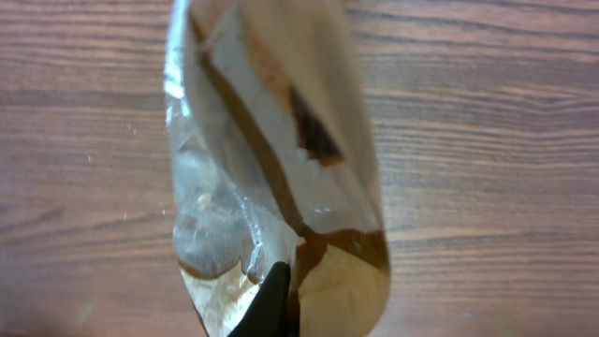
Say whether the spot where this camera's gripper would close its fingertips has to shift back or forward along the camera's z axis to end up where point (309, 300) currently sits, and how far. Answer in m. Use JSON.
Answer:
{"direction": "back", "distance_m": 0.027}

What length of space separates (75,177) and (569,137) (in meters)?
0.30

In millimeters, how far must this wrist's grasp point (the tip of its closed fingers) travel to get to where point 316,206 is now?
110

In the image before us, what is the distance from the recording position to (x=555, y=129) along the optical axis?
0.528 feet

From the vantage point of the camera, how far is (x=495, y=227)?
19.8 centimetres

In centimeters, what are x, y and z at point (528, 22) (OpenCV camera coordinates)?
(10.5, -6.6, 13.7)

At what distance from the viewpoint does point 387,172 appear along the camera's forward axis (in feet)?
0.60

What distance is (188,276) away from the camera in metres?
0.24

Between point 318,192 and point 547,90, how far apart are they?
134 millimetres

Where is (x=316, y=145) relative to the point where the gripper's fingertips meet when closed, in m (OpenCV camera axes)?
(0.012, -0.048, 0.086)

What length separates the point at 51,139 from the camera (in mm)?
192

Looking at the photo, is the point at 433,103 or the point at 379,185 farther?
the point at 379,185

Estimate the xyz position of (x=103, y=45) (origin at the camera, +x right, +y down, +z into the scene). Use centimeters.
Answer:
(-10.2, -6.4, 15.9)

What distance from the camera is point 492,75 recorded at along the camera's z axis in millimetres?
150

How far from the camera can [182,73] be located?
0.16 meters

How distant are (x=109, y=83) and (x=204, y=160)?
67 millimetres

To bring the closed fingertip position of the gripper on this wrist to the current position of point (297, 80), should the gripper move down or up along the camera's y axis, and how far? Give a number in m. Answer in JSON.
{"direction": "up", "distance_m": 0.081}

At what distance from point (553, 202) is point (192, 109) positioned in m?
0.22

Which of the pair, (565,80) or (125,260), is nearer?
(565,80)

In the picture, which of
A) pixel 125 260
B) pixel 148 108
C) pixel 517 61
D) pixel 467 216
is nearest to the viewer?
pixel 517 61

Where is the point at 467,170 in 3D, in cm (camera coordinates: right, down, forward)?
(10.1, 0.2, 17.9)

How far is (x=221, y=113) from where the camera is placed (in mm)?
172

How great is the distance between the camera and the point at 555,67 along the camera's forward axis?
14.5 cm

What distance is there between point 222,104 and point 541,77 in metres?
0.16

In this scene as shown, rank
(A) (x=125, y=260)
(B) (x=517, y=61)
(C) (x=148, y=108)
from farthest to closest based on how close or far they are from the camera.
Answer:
(A) (x=125, y=260), (C) (x=148, y=108), (B) (x=517, y=61)

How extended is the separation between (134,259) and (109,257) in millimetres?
22

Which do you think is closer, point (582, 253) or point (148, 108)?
point (148, 108)
